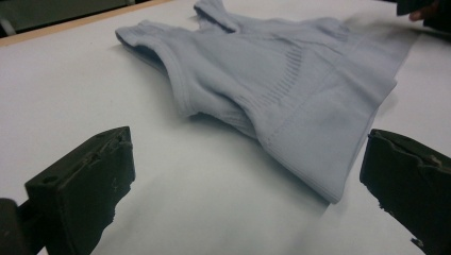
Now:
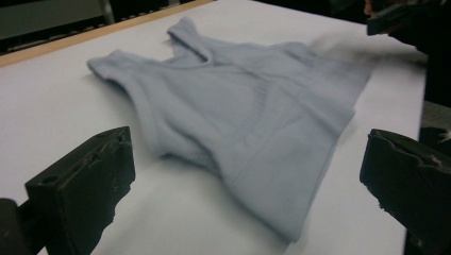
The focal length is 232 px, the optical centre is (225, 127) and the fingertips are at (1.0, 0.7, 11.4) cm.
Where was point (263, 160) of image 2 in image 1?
[299, 122]
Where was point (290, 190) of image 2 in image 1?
[328, 152]
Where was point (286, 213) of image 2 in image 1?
[325, 174]
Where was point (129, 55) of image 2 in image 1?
[157, 24]
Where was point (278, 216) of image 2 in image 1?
[317, 175]
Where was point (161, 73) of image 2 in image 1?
[190, 38]
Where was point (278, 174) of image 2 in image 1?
[315, 136]
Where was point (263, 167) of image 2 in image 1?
[299, 128]
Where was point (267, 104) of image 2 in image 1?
[302, 69]
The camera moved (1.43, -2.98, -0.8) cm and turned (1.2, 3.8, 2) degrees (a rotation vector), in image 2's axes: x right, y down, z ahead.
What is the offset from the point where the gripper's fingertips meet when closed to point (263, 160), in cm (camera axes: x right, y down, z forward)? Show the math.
Same point in image 1: (299, 122)
Lens distortion: small
With the camera's turn undone = (299, 122) rotated by (-1.2, -3.8, -2) degrees = (282, 125)
Parallax in y = 125 - 160 = -35 px
Pixels from centre = 125 - 127 = -2 px
Depth = (focal length × move down - pixels from centre × move ahead) / parallax = (232 × (-2.98) - (-2) × (-0.8)) / (-35) = (-691.36 - 1.6) / (-35) = -692.96 / (-35) = 19.8 cm
Right of the camera = (x - centre x) × depth / focal length = (263 - 225) × 19.8 / 232 = 3.2 cm
Down from the camera = (y - centre y) × depth / focal length = (160 - 127) × 19.8 / 232 = 2.8 cm
From the fingertips = (right, down, depth) - fingertips = (3.2, 2.8, 19.8) - (1.0, 0.7, 11.4) = (2.2, 2.1, 8.4) cm
Between the fingers? no
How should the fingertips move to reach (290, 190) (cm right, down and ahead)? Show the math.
Same point in image 1: (328, 152)
Lens distortion: small
With the camera's turn undone = (328, 152) rotated by (-1.2, -3.8, -2) degrees = (311, 153)
Parallax in y = 153 - 190 = -37 px
Pixels from centre = 153 - 127 = 26 px
Depth = (focal length × move down - pixels from centre × move ahead) / parallax = (232 × (-2.98) - 26 × (-0.8)) / (-37) = (-691.36 - (-20.8)) / (-37) = -670.56 / (-37) = 18.1 cm
Right of the camera = (x - centre x) × depth / focal length = (290 - 225) × 18.1 / 232 = 5.1 cm
Down from the camera = (y - centre y) × depth / focal length = (190 - 127) × 18.1 / 232 = 4.9 cm
From the fingertips = (right, down, depth) - fingertips = (5.1, 4.9, 18.1) - (1.0, 0.7, 11.4) = (4.1, 4.2, 6.7) cm
Between the fingers? no
